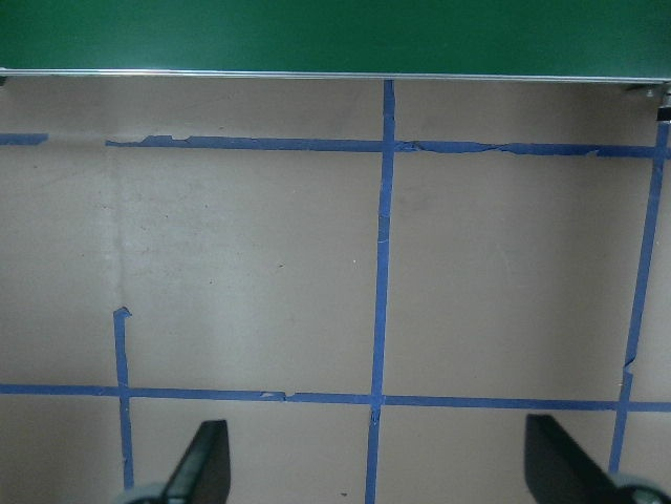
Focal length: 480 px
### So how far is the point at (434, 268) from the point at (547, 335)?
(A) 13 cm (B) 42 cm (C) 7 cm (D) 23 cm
(A)

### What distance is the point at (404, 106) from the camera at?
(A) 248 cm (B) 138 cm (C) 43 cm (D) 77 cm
(C)

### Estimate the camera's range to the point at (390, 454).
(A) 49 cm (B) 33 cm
(A)

